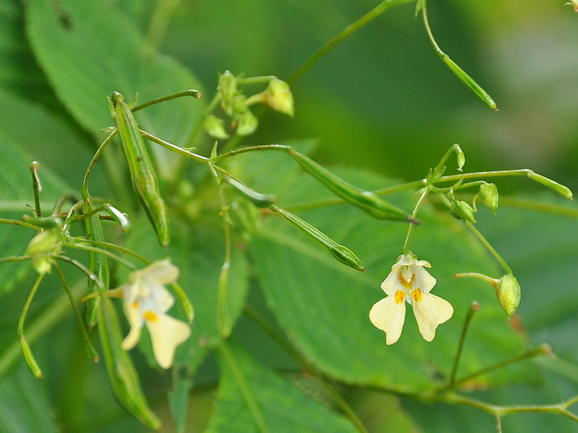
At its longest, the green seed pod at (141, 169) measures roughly 2 cm.
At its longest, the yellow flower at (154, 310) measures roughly 1 cm.
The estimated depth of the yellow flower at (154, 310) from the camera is 9 cm.
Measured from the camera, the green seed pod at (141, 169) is 9 cm away.
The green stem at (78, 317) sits 9 cm from the camera.
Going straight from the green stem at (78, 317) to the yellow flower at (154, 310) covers 1 cm.
